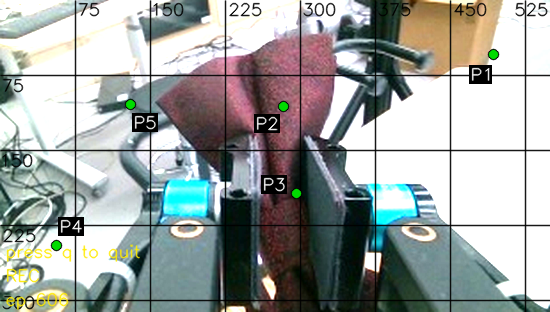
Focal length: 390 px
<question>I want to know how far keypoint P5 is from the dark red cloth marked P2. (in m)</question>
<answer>1.117 m.</answer>
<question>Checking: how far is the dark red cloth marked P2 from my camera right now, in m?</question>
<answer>0.119 m.</answer>
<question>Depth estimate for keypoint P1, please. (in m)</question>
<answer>2.287 m.</answer>
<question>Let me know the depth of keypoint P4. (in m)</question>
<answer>1.265 m.</answer>
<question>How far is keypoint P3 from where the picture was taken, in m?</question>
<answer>0.107 m.</answer>
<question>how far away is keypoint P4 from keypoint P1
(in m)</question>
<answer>2.403 m.</answer>
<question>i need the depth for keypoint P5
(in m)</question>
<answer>1.135 m.</answer>
